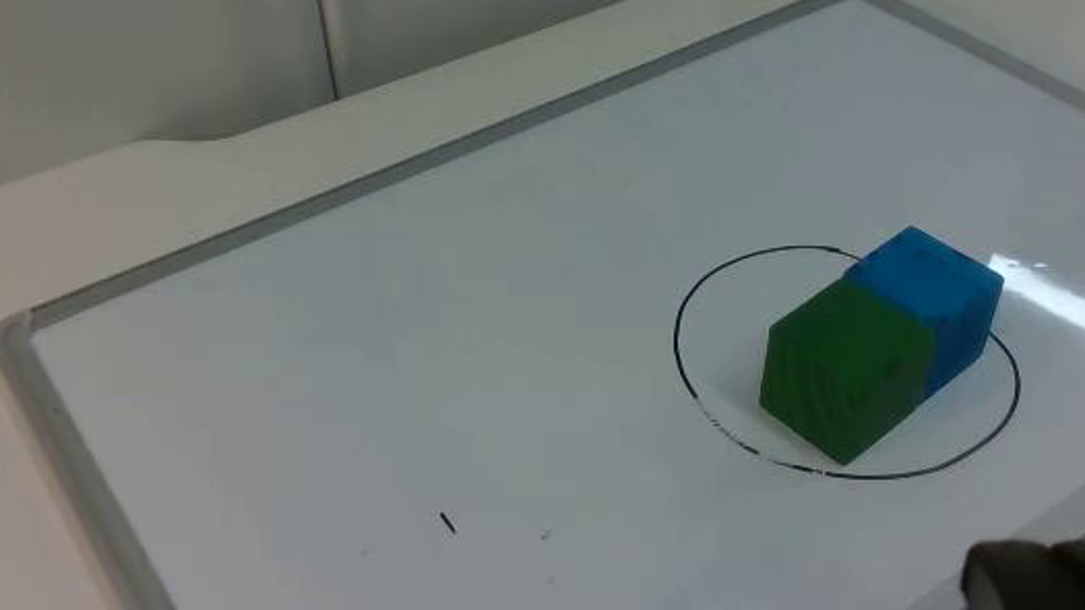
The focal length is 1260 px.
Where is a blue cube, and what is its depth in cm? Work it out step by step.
Pixel: (935, 292)
Edge pixels: (895, 237), (978, 355)
Size in pixels = √((978 − 895)² + (355 − 237)²) = 144 px
True size ≈ 6.3 cm
Distance = focal length × true size ÷ size in pixels = 1260 × 6.3 ÷ 144 = 55.1 cm
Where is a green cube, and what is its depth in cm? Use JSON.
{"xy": [840, 371], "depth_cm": 50.1}
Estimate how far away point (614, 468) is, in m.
0.53
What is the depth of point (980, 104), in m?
0.73
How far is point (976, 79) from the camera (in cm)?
75.4
